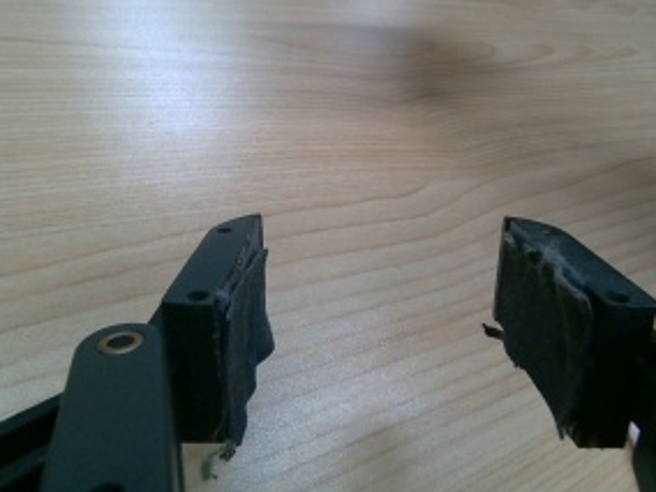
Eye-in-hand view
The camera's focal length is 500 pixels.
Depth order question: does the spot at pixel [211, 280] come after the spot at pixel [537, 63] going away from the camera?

no

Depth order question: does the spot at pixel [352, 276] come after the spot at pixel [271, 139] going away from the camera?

no

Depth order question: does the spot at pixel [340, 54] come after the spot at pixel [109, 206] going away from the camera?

yes

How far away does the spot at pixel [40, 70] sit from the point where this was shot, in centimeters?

16.5 cm

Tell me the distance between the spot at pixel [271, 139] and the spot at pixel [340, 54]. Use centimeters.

7.5 cm

